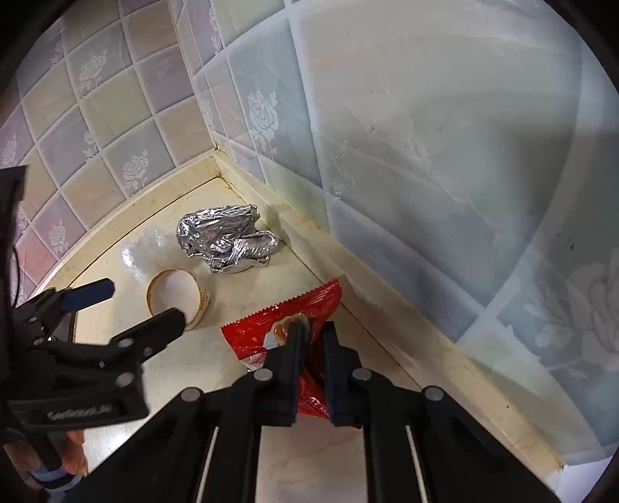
So how far away from us is the surface at (x=346, y=448) in this picture?
A) 205 millimeters
B) 39 millimeters
C) 118 millimeters
D) 68 millimeters
Answer: C
How far is the surface at (x=259, y=404) away from the surface at (x=365, y=399)?
A) 34 millimeters
B) 22 millimeters
Answer: A
What is the Euclidean distance between the surface at (x=360, y=452) and the surface at (x=346, y=448)? (in millimetres)
Answer: 10 millimeters.
the depth at the surface at (x=317, y=429)?
A) 77 millimeters
B) 130 millimeters
Answer: B
Which is nearest the camera out of the surface at (x=400, y=455) and the surface at (x=296, y=340)?
A) the surface at (x=296, y=340)
B) the surface at (x=400, y=455)
Answer: B
Could you estimate how far the surface at (x=259, y=404) is from the camera?
A) 64 millimeters
B) 110 millimeters
Answer: A
I'd like to know which is nearer the camera: the surface at (x=365, y=399) or the surface at (x=360, y=452).
A) the surface at (x=360, y=452)
B) the surface at (x=365, y=399)
Answer: B
